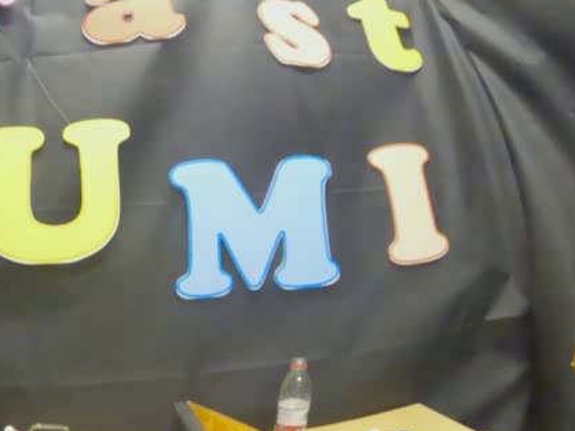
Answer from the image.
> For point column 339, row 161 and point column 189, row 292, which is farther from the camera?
point column 339, row 161
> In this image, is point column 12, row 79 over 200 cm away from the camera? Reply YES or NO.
NO
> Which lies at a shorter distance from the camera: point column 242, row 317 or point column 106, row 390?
point column 106, row 390
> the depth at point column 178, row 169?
93.5 cm
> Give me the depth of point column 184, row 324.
87.6 cm
